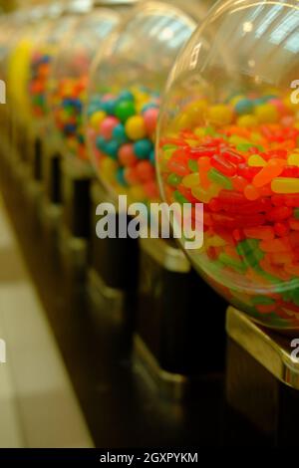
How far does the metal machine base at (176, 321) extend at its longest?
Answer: The estimate for the length of the metal machine base at (176, 321) is 0.20 meters.
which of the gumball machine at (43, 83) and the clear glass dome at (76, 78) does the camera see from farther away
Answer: When the gumball machine at (43, 83) and the clear glass dome at (76, 78) are compared by camera distance, the farther is the gumball machine.
